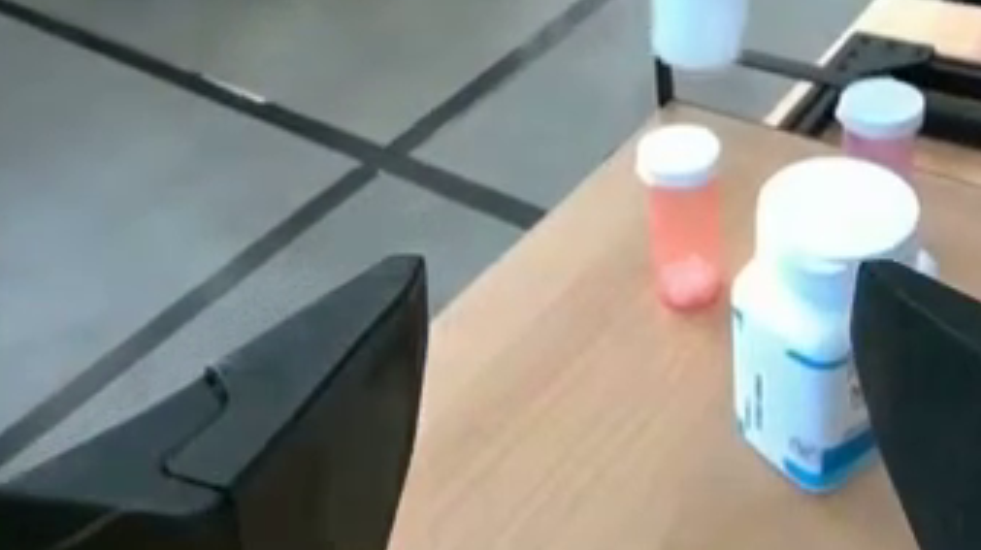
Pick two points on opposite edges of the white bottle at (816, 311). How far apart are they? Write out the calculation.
Actual size ≈ 9.1 cm
Edge pixels: (781, 471), (851, 159)
Size in the image = √((851 - 781)² + (471 - 159)²) = 320 px
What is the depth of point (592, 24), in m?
2.613
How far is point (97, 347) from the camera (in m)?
1.800
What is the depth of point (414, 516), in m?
0.271
